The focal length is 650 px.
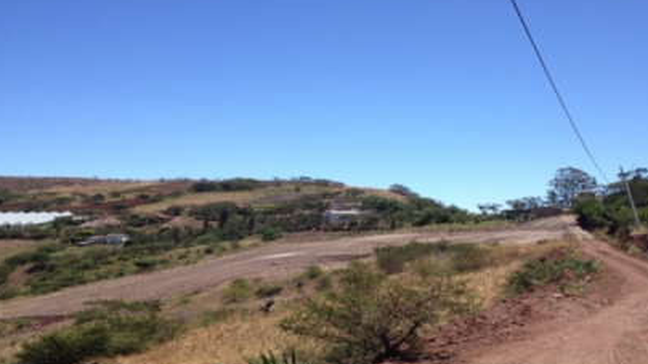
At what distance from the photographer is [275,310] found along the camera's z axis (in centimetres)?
2416

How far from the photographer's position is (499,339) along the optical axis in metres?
9.48

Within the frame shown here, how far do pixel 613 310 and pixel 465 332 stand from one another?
3.61 meters

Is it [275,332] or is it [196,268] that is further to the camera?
[196,268]

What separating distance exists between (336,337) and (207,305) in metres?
23.8

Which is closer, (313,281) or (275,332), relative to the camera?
(275,332)

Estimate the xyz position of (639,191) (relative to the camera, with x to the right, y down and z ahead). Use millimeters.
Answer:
(30496, 934, 61796)

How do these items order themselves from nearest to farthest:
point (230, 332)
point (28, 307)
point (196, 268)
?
point (230, 332) < point (28, 307) < point (196, 268)

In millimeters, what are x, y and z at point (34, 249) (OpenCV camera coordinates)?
(-32229, 7559, 73920)

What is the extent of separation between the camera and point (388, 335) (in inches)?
364

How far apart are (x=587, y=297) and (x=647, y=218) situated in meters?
28.6

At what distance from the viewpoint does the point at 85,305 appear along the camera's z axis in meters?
36.8

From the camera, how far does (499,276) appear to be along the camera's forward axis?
783 inches

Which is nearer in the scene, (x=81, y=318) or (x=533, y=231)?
(x=81, y=318)

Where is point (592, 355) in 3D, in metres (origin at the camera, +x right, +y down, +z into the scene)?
(3.48, 2.24, 8.22)

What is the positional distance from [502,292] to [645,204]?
46803mm

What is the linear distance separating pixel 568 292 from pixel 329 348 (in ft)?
21.8

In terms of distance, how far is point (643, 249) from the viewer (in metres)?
29.7

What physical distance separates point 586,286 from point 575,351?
23.0ft

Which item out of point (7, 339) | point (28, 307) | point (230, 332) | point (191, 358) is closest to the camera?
point (191, 358)

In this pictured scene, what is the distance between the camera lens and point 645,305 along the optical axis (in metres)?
12.3

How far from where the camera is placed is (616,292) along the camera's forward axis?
14.2 meters

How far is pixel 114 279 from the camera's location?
2117 inches
